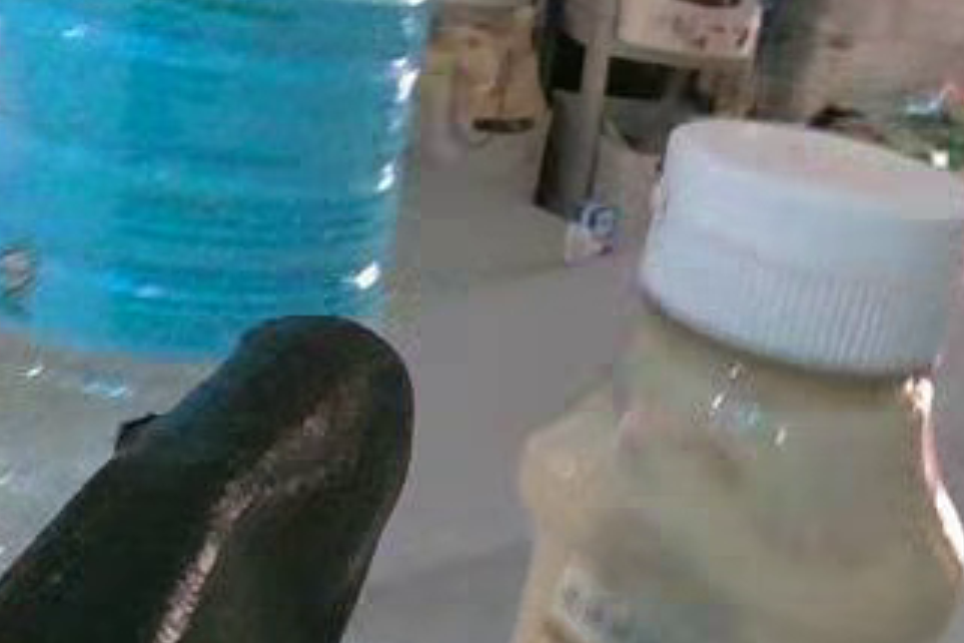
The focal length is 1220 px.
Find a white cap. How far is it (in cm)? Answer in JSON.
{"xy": [812, 253], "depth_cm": 13.3}
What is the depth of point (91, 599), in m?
0.063
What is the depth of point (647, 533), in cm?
14.4
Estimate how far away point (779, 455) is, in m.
0.137
